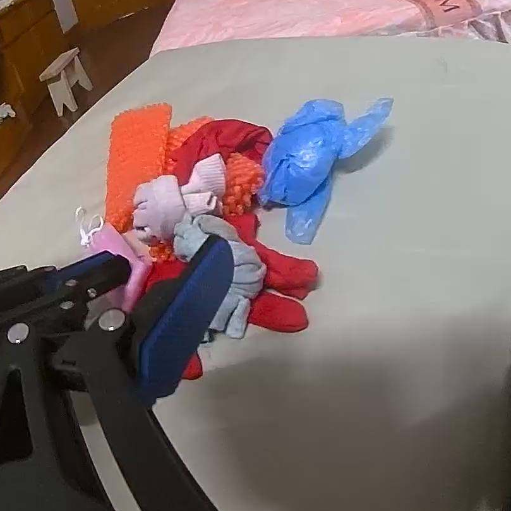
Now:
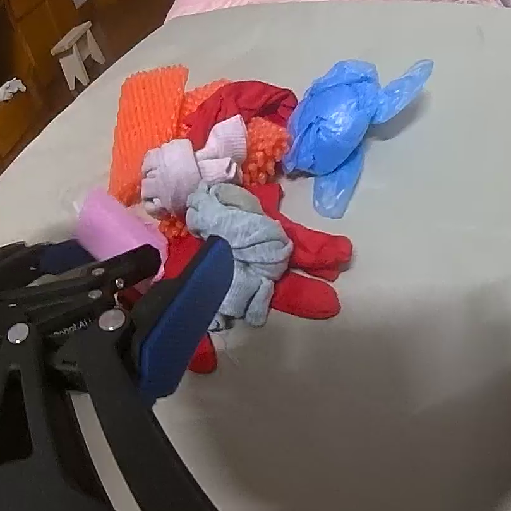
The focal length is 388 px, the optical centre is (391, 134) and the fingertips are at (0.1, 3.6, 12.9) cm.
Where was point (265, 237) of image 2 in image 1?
[241, 261]
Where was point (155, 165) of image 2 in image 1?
[146, 198]
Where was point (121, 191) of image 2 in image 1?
[115, 220]
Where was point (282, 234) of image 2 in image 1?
[256, 259]
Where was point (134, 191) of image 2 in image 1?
[127, 220]
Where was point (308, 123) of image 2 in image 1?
[280, 160]
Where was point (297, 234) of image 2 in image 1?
[269, 258]
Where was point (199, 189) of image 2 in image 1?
[184, 219]
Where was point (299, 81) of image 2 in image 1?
[273, 118]
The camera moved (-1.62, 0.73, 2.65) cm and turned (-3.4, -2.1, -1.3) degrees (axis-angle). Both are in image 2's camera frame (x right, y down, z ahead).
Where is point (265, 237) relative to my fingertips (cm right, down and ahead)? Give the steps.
In image 1: (241, 261)
Lens distortion: too large to triangulate
Depth ≈ 16.1 cm
Right of the camera ≈ -5.6 cm
Down from the camera ≈ 4.6 cm
Offset = (right, down, depth) - fingertips = (-5.6, 4.6, 16.1) - (0.1, 3.6, 12.9) = (-5.7, 1.0, 3.2) cm
Is that point where the fingertips would close? no
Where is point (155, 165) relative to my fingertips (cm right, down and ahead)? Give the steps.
In image 1: (146, 198)
Lens distortion: too large to triangulate
Depth ≈ 17.9 cm
Right of the camera ≈ -12.6 cm
Down from the camera ≈ 1.7 cm
Offset = (right, down, depth) - fingertips = (-12.6, 1.7, 17.9) - (0.1, 3.6, 12.9) = (-12.7, -1.9, 5.0) cm
Is that point where the fingertips would close? no
